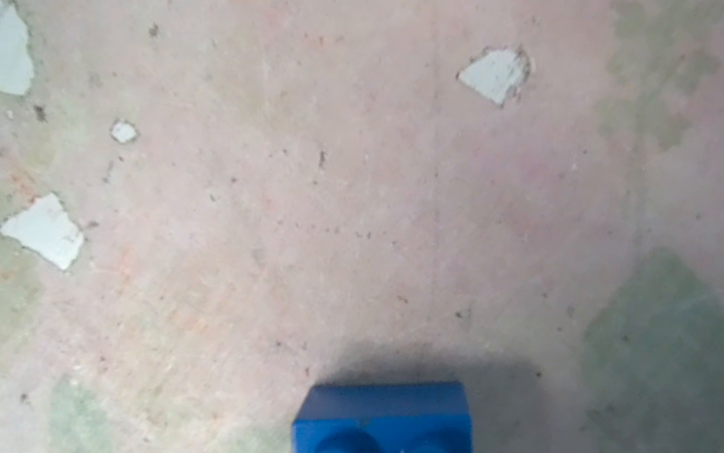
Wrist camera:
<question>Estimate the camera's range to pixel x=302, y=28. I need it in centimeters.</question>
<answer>12.5cm.</answer>
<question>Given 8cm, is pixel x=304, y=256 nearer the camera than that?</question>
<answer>Nope.</answer>
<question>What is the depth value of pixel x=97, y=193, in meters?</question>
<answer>0.129m.</answer>
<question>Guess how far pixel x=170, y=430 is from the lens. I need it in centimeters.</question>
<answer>13.1cm.</answer>
